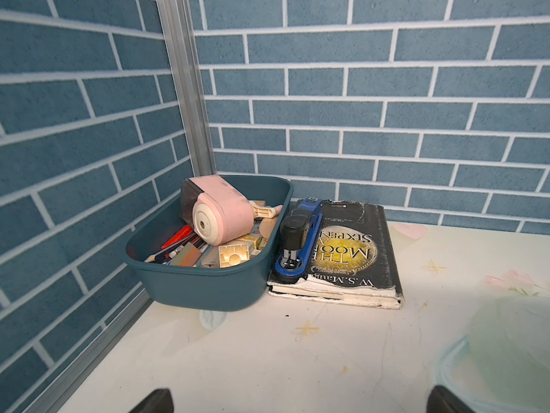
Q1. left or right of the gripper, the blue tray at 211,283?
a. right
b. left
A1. b.

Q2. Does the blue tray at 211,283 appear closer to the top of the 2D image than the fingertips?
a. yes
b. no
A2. a.

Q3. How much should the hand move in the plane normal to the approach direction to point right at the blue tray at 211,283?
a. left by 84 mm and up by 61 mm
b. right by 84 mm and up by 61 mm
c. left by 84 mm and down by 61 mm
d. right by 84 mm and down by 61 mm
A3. c.

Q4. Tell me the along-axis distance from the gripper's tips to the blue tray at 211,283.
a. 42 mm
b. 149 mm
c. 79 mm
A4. b.

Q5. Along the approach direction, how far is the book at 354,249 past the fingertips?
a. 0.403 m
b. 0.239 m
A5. b.

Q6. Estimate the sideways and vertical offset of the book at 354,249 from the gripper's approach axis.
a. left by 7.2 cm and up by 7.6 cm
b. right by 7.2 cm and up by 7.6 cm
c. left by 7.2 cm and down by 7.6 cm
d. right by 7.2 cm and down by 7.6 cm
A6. d.

